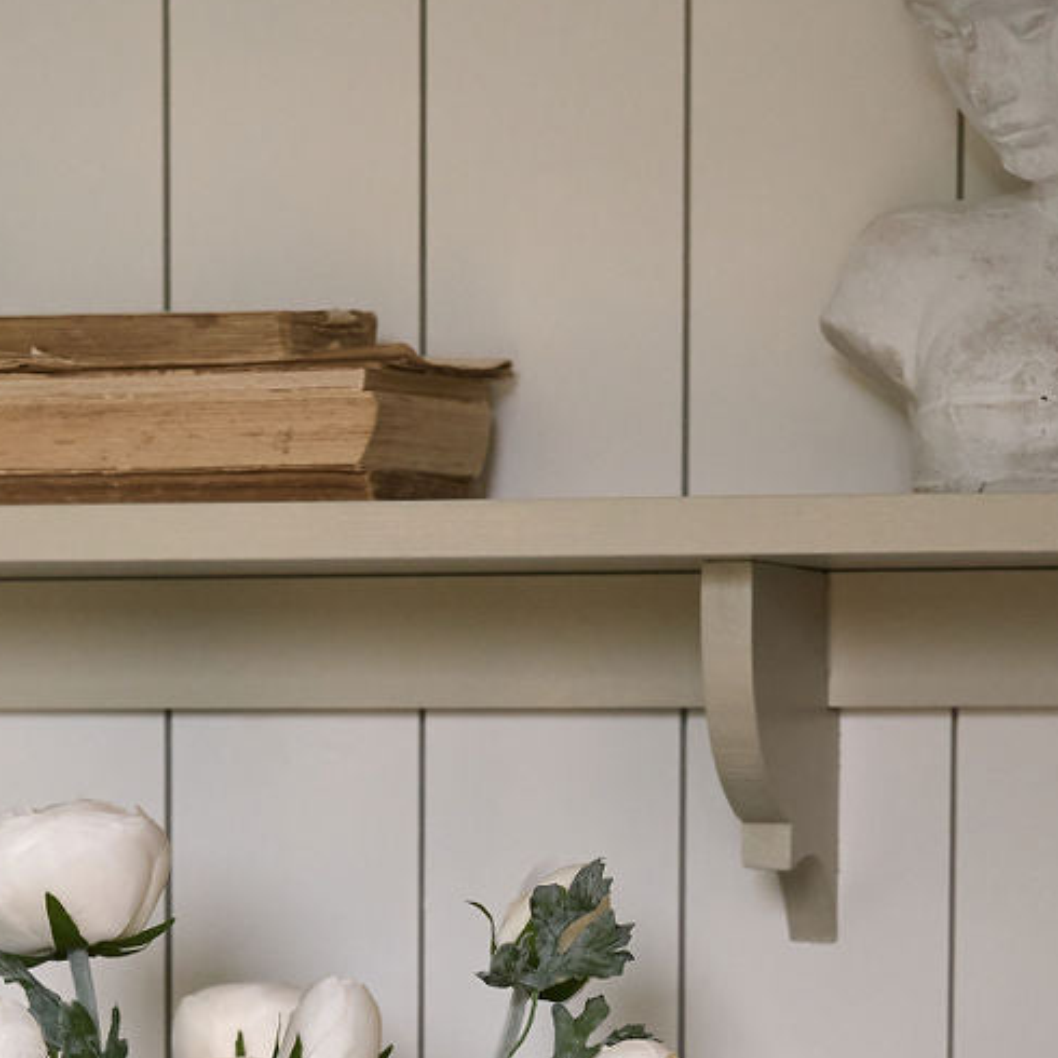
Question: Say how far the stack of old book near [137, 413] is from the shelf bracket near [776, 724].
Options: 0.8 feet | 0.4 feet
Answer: 0.8 feet

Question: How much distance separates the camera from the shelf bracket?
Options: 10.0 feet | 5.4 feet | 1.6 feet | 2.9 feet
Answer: 5.4 feet

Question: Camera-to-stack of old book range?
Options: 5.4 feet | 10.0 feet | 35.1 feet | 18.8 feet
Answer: 5.4 feet

